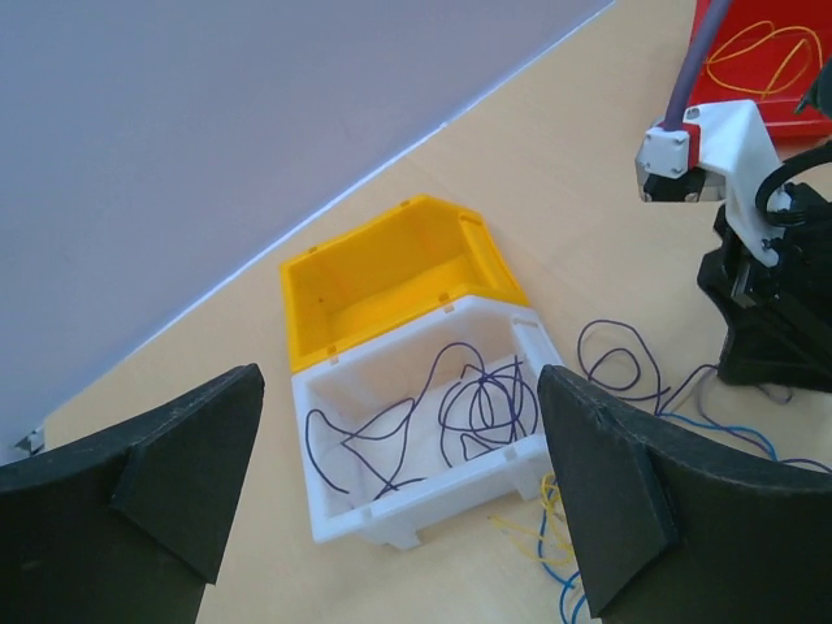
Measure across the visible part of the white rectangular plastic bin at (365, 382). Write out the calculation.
Physical size: about 12.9 cm
Edges: (390, 333), (463, 510)
Size in the image = sqrt((463 - 390)^2 + (510 - 333)^2) = 191 px
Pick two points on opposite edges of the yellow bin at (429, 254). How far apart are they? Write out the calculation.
Physical size: about 18.1 cm
Edges: (285, 305), (495, 244)
Size in the image = sqrt((495 - 285)^2 + (305 - 244)^2) = 219 px
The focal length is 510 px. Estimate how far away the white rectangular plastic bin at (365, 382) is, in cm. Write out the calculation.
Depth = focal length * physical size / size in the image = 510 * 12.9 / 191 = 34.4 cm
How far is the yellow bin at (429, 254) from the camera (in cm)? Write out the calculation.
Depth = focal length * physical size / size in the image = 510 * 18.1 / 219 = 42.2 cm
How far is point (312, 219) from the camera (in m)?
0.595
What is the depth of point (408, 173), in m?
0.580
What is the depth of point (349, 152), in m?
0.575
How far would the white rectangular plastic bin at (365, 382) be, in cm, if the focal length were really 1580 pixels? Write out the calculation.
Depth = focal length * physical size / size in the image = 1580 * 12.9 / 191 = 106.7 cm
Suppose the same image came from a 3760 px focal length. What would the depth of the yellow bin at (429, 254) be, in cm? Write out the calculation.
Depth = focal length * physical size / size in the image = 3760 * 18.1 / 219 = 310.8 cm
